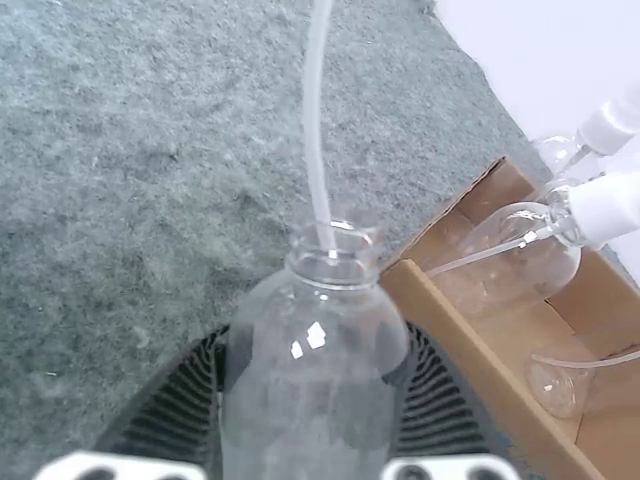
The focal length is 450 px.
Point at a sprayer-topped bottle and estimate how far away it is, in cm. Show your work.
Location: (518, 257)
Edges: (519, 203), (572, 276)
Size in the image = √((572 - 519)² + (276 - 203)²) = 90 px
Actual size ≈ 3.6 cm
Distance from the camera = focal length · actual size / size in the image = 450 · 3.6 / 90 = 18.0 cm
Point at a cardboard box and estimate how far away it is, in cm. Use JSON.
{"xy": [596, 445], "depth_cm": 23.6}
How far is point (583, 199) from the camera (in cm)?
16.1
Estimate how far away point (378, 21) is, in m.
0.389
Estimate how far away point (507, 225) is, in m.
0.186
